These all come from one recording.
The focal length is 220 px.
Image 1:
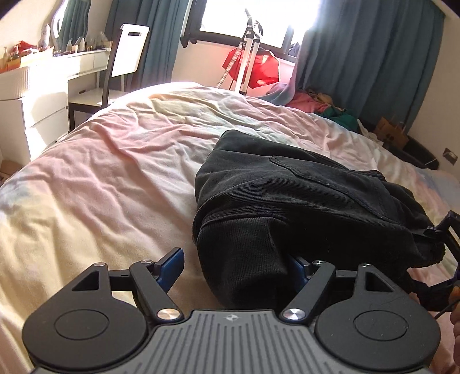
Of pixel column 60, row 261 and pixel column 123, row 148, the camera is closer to pixel column 60, row 261.
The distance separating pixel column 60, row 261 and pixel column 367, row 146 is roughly 0.952 m.
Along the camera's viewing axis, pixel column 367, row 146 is 0.721 m out.
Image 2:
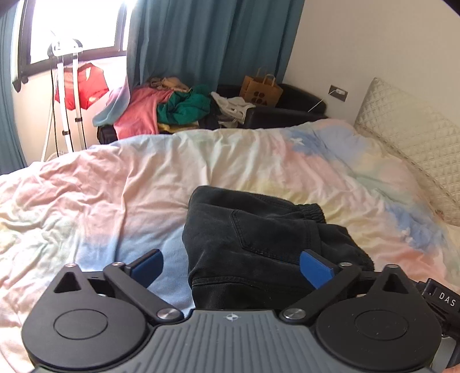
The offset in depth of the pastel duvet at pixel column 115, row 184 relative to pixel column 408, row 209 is -0.116 m.
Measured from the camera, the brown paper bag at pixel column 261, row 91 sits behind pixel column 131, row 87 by 0.414 m.
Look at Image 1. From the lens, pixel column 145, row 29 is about 1.004 m away.
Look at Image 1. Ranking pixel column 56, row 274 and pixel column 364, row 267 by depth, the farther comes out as pixel column 56, row 274.
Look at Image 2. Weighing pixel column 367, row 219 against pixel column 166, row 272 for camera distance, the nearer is pixel column 166, row 272.
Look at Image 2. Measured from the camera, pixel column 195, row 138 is 0.716 m away.
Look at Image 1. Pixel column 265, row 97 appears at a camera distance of 1.421 m.
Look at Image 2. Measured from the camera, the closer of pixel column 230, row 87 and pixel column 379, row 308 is pixel column 379, row 308.
